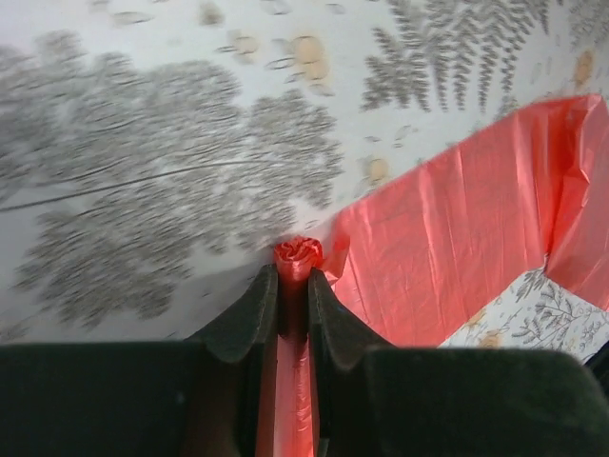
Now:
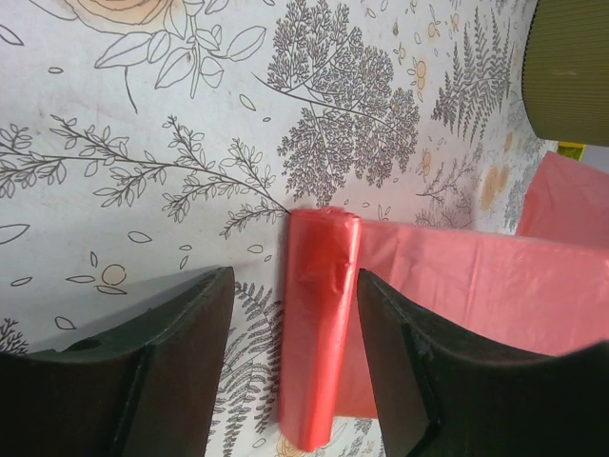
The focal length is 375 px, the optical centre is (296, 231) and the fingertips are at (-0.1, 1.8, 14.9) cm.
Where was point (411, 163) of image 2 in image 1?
[340, 188]
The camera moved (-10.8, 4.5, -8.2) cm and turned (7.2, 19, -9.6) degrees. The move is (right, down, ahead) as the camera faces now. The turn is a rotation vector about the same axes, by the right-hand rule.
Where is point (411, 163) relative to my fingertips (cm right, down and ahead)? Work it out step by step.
Match in image 1: (340, 188)
Lens distortion: small
With the camera's turn undone = (340, 188) rotated by (-7.2, -19, 9.6) degrees = (217, 233)
Parallax in x = 217 - 411 = -194 px
Pixels from centre = 217 - 296 = -79 px
Depth = (focal length · move right - pixels from centre · move ahead) / parallax = (375 · (-10.8) - (-79) · (-8.2)) / (-194) = (-4050 - 647.8) / (-194) = -4697.8 / (-194) = 24.2 cm
Right of the camera = (x - centre x) · depth / focal length = (411 - 296) · 24.2 / 375 = 7.4 cm
Down from the camera = (y - centre y) · depth / focal length = (163 - 231) · 24.2 / 375 = -4.4 cm
From the fingertips = (right, down, depth) - fingertips = (7.4, -4.4, 24.2) - (-0.1, 1.8, 14.9) = (7.5, -6.2, 9.3) cm
Between the fingers? no
